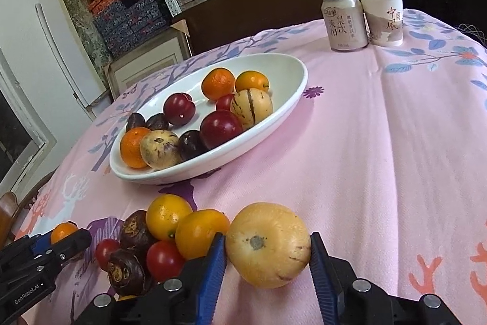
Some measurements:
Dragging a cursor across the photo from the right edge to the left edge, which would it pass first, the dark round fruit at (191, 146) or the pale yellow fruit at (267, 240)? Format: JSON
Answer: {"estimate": "the pale yellow fruit"}
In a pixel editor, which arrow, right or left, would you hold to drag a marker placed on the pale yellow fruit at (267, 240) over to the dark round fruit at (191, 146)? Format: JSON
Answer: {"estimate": "left"}
